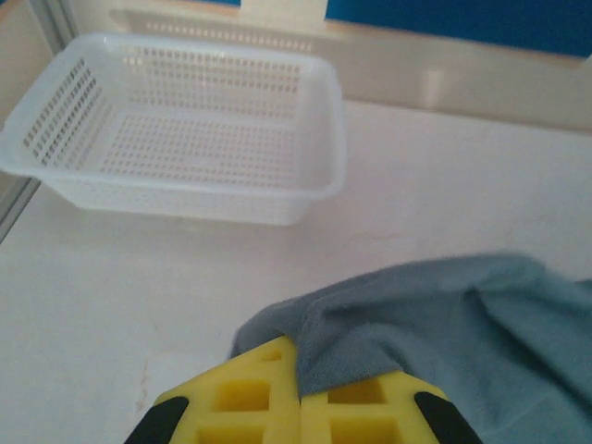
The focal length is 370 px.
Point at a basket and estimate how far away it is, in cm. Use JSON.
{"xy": [185, 198], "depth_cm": 37.9}
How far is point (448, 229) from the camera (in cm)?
48.5
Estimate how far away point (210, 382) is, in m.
0.069
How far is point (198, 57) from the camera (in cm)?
49.6
